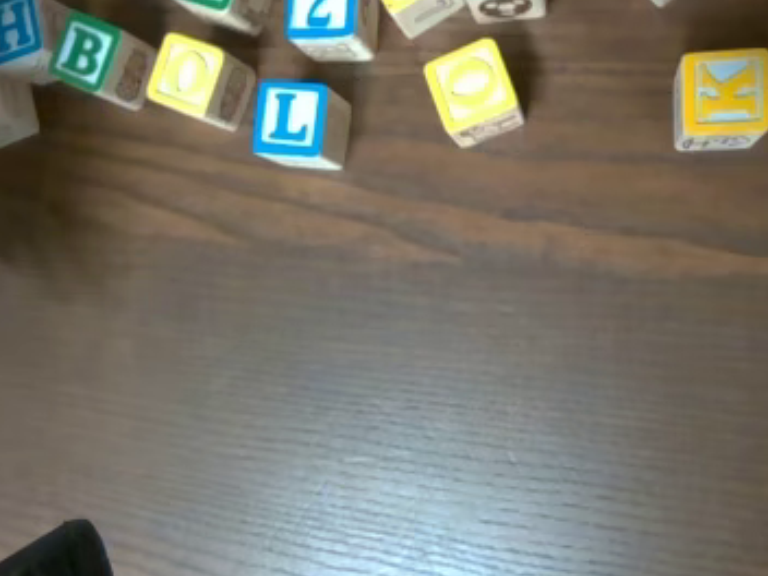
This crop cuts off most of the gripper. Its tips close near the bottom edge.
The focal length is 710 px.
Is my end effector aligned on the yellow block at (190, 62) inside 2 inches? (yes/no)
no
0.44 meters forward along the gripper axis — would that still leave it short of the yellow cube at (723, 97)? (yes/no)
no
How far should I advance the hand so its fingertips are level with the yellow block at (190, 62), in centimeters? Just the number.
23.7
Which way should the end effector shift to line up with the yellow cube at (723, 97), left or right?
right
